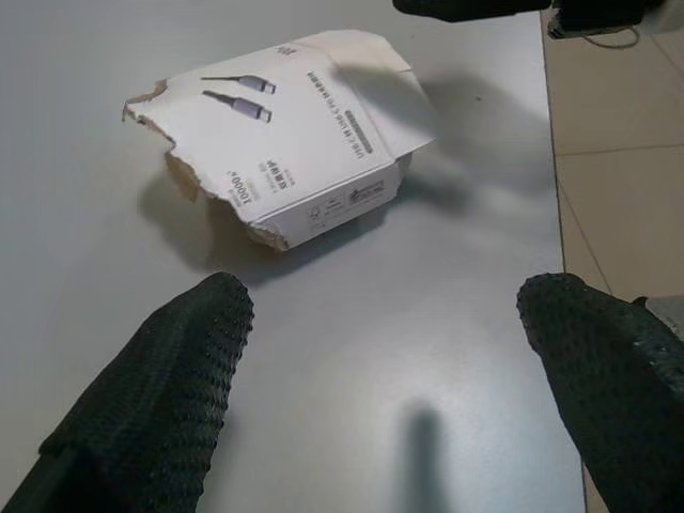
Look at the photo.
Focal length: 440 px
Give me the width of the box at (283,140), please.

approx. 0.114m

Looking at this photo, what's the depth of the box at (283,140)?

approx. 0.175m

